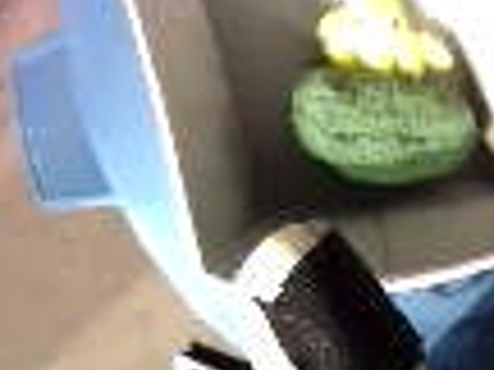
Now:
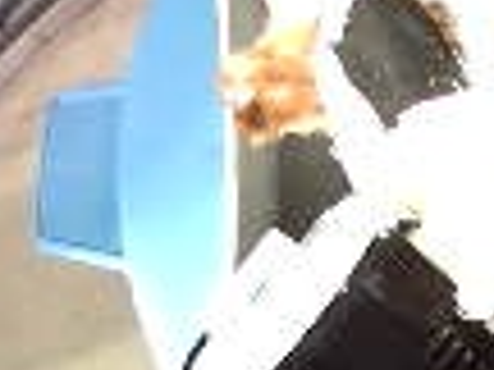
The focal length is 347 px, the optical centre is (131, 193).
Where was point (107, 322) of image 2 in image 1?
[123, 257]
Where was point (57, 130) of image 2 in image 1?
[26, 93]
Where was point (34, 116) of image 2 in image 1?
[5, 86]
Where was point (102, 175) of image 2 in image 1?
[81, 122]
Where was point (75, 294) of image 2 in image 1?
[96, 242]
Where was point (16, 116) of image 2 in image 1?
out of view
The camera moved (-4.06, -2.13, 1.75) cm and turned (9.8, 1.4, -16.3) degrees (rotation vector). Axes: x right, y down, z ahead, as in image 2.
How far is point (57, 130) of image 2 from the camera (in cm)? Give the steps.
Match in image 1: (26, 93)
Lens distortion: too large to triangulate
Estimated depth ≈ 95.2 cm
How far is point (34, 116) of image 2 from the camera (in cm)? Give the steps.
Match in image 1: (5, 86)
Lens distortion: too large to triangulate
Estimated depth ≈ 167.5 cm
